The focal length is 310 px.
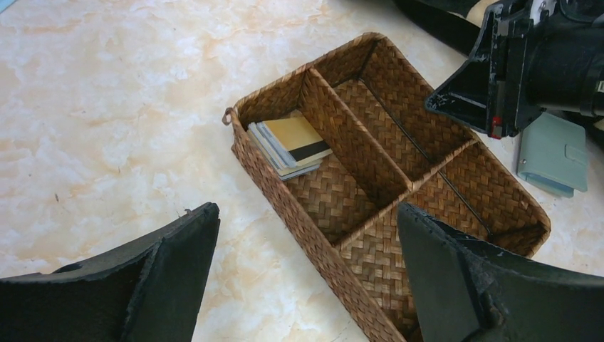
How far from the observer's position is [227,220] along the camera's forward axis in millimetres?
304

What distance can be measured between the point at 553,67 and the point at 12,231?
440 mm

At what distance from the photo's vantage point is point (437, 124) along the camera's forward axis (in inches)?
12.97

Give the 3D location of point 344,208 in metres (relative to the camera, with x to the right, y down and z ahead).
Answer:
(0.040, 0.040, 0.329)

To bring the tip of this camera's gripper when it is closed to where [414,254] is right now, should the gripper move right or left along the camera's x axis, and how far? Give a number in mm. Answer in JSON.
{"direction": "right", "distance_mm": 43}

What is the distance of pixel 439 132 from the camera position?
13.11 inches

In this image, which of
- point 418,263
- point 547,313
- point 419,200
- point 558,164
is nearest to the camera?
point 547,313

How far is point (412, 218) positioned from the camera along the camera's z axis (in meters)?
0.128

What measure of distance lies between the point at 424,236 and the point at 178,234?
0.287ft

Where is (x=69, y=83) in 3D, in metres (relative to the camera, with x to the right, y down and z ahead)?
(-0.250, -0.092, 0.320)

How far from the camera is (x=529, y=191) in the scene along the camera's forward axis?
38.9cm

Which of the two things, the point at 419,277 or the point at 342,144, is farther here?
the point at 342,144

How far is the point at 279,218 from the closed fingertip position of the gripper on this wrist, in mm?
170

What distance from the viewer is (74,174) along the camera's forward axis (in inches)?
11.41

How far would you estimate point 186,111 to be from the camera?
0.335 meters

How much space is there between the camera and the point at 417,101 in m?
0.336

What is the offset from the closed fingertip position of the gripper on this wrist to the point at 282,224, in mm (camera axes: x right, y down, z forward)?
(-25, 34, 164)

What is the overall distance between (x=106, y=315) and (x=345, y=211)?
27.5 cm

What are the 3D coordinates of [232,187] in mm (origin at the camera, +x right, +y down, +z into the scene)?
(-76, 16, 316)

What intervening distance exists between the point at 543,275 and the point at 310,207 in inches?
10.31

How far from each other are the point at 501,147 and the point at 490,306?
1.318ft

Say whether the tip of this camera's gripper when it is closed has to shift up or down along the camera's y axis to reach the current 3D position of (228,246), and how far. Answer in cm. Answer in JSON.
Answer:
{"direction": "down", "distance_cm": 5.3}

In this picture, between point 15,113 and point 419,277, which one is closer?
point 419,277

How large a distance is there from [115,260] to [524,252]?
1.056ft

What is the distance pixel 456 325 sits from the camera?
90 mm

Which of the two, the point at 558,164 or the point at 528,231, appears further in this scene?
the point at 558,164

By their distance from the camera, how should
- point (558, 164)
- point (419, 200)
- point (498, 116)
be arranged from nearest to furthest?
point (498, 116) → point (419, 200) → point (558, 164)
